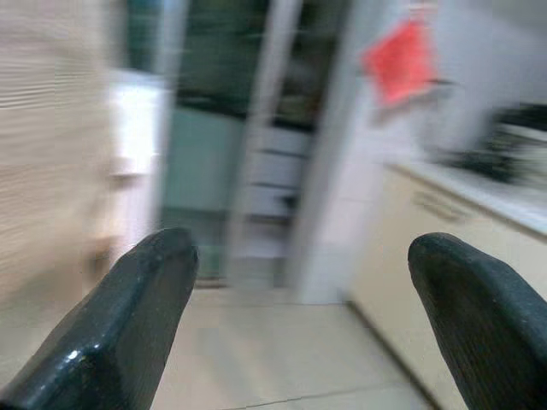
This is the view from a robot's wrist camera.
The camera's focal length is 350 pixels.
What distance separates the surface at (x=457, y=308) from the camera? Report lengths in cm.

~7.8 centimeters

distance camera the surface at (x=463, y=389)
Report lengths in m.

~0.077 meters

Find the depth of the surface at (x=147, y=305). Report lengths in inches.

~2.7 inches

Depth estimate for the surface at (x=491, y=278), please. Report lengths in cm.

~7.0 centimeters

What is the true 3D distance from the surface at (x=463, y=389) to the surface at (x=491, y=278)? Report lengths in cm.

~2.7 centimeters

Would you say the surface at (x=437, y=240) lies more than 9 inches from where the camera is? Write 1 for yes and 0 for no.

0

